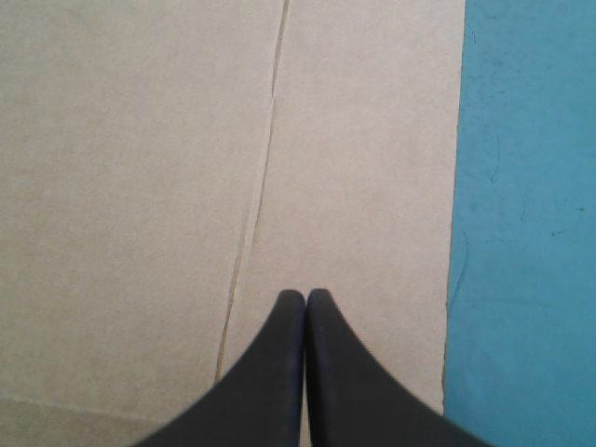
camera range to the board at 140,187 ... 246 millimeters
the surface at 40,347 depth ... 226 millimeters
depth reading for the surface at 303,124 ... 250 millimeters
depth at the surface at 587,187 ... 228 millimeters
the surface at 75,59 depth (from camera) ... 273 millimeters
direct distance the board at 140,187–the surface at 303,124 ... 94 millimeters
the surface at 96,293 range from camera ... 232 millimeters
